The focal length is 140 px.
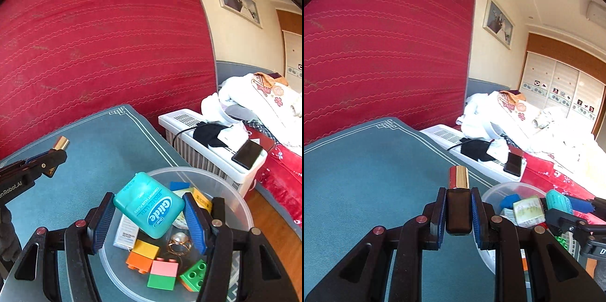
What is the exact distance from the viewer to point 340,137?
0.350m

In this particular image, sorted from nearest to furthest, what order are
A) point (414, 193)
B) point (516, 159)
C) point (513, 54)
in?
point (414, 193) < point (516, 159) < point (513, 54)

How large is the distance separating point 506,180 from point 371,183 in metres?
0.462

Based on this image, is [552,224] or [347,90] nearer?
[552,224]

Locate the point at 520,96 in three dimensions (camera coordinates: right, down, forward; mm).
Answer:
(873, -737, 1689)

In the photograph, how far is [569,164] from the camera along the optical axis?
0.926 metres

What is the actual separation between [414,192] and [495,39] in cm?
231.6

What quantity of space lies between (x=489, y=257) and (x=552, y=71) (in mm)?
4205

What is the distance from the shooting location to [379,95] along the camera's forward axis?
529 mm

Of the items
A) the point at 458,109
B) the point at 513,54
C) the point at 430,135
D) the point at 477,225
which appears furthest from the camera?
the point at 513,54

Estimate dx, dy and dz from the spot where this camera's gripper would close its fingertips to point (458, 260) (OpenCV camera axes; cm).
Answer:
(0.4, 12.6, 4.0)

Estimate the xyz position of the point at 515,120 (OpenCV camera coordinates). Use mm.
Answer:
(516, -258, 1120)

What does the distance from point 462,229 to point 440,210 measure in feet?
0.071

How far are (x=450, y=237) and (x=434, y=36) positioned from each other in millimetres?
909

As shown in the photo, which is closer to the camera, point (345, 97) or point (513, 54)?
point (345, 97)

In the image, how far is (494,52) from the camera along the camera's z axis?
176.0cm

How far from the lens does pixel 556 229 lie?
4.35 inches

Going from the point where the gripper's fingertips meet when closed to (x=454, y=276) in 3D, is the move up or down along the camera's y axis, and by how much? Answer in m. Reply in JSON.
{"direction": "down", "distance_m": 0.140}

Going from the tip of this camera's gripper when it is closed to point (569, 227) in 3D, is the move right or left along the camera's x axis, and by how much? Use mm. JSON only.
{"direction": "right", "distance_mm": 115}

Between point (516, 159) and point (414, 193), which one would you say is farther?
point (516, 159)

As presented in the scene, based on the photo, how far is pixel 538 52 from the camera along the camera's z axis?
266.4cm

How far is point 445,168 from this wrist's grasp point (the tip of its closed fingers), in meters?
0.220

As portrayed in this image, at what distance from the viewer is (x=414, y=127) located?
79.0 cm

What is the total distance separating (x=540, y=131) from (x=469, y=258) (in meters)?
1.152

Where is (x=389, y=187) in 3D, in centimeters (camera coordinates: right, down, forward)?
(-13.1, 7.2, 25.9)

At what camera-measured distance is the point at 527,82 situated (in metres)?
3.245

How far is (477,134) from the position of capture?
686 mm
